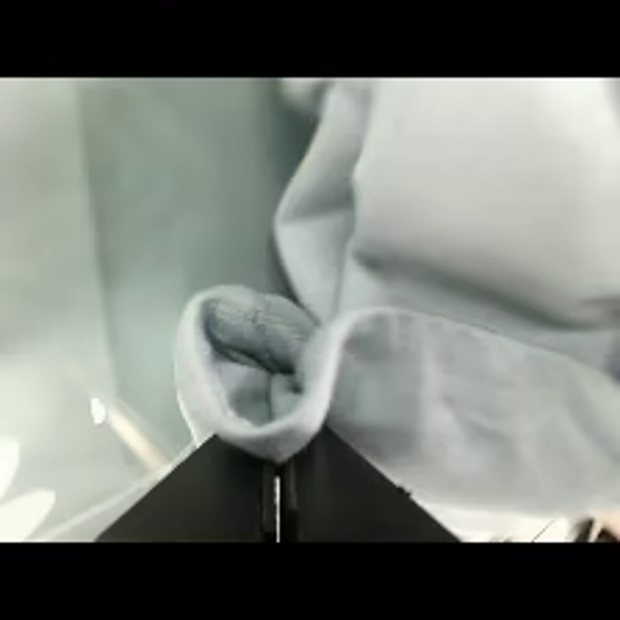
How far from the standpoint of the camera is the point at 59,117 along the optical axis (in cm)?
14.8

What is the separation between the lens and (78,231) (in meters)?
0.160

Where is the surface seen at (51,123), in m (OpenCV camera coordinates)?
(-0.053, -0.044, 0.147)

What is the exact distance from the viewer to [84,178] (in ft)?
0.513

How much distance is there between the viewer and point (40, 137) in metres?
0.146

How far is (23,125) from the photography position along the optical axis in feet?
0.470

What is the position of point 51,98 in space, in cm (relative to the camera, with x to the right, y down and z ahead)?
(-5.2, -4.9, 14.5)

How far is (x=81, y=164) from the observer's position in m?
0.155

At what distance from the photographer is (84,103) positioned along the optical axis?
15.1cm

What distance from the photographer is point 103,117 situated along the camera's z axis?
15.5 cm

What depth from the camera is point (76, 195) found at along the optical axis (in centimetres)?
15.7
